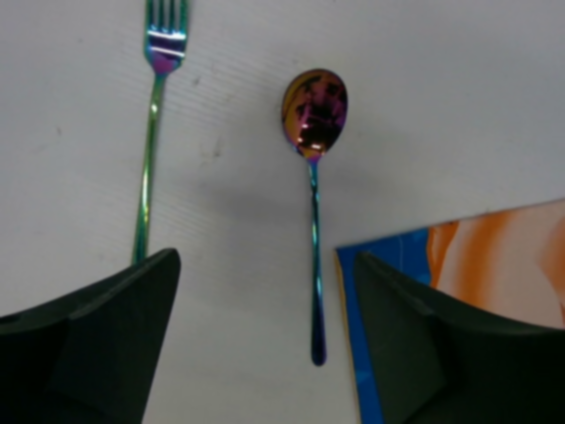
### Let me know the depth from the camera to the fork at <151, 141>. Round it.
21 centimetres

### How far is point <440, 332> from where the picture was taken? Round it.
7 centimetres

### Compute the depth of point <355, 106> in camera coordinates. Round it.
22 centimetres

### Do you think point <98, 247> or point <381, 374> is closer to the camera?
point <381, 374>

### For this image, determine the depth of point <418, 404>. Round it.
8 centimetres

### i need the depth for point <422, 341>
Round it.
8 centimetres

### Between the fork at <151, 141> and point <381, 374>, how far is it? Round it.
18 centimetres

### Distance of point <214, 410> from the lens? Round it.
27 centimetres

